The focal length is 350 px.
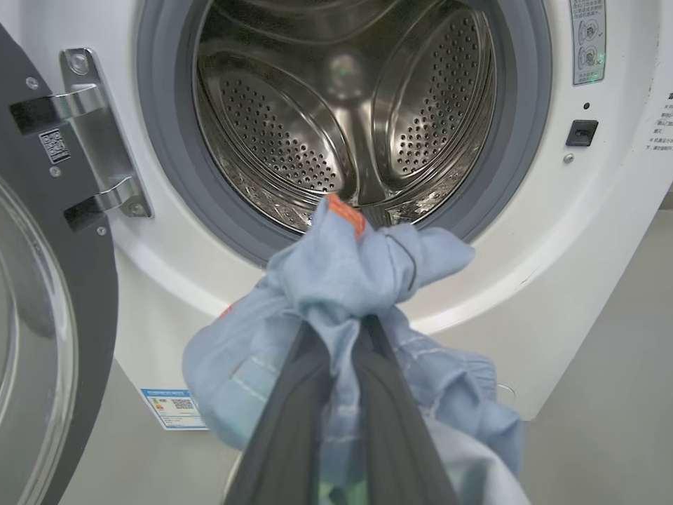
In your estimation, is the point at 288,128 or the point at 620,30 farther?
the point at 288,128

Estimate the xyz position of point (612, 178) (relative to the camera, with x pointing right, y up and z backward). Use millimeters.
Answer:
(238, 63, -282)

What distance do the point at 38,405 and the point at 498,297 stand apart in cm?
38.9

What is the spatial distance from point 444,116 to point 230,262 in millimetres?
435

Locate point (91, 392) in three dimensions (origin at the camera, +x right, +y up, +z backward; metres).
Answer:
(-0.188, -0.108, -0.270)

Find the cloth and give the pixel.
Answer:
(352, 273)

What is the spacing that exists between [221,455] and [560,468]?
1.586 ft

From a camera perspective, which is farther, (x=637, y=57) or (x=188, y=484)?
(x=188, y=484)

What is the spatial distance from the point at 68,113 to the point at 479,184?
0.329 metres

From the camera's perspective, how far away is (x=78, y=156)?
9.58 inches

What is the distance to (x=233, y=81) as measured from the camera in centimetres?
55.1

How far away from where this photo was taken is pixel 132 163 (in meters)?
0.283

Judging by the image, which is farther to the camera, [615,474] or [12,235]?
[615,474]

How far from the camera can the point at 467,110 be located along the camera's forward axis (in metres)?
0.559

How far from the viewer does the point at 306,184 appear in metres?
0.638

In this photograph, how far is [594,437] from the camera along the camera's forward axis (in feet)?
1.643

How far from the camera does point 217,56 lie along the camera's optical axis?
52.6cm

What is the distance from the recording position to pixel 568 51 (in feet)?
0.785
